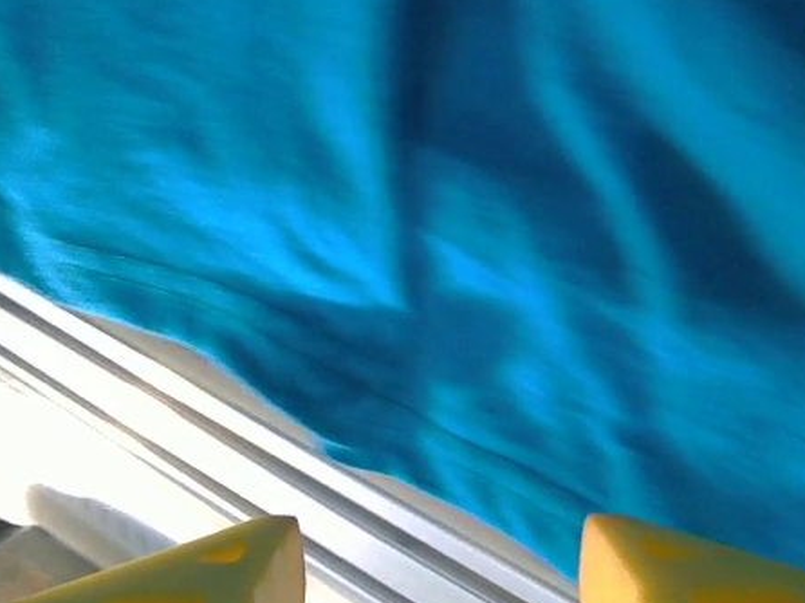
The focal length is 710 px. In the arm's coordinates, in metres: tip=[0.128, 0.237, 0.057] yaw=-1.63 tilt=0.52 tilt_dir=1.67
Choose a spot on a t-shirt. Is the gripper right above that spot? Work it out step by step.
T-shirt: pixel (482, 156)
Where the gripper would land: (562, 371)
Error right in the image ≈ -0.016 m
Error up in the image ≈ 0.038 m
Image right, in the arm's axes = (cos(yaw), sin(yaw)) = (cos(-1.63), sin(-1.63)) = (-0.059, -0.998)
Image up, in the arm's axes = (-sin(yaw), cos(yaw)) = (0.998, -0.059)
Move = error right · image right + error up · image up = -0.016 · (-0.059, -0.998) + 0.038 · (0.998, -0.059) = (0.039, 0.014) m
New position = tip + move = (0.128, 0.237) + (0.039, 0.014) = (0.167, 0.251) m
Length of the move = √(0.039² + 0.014²) = 0.041 m
Lined up (within 0.02 m)? 0.041 ≥ 0.02, so no
